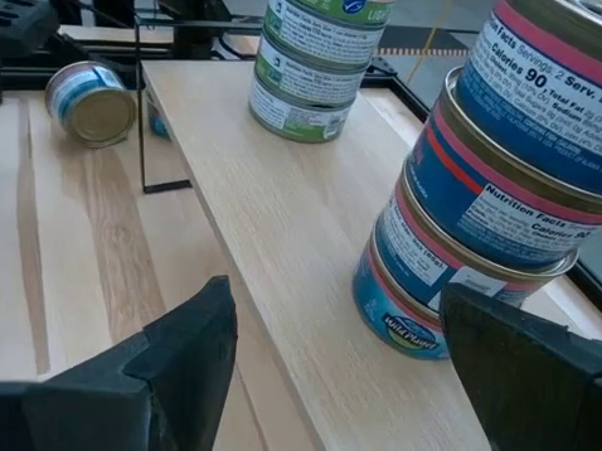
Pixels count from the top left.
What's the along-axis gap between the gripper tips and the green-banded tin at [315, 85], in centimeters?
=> 21.1 cm
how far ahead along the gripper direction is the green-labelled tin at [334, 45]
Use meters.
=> 0.198 m
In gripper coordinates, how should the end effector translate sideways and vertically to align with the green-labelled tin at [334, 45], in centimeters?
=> 0.8 cm right and 7.3 cm up
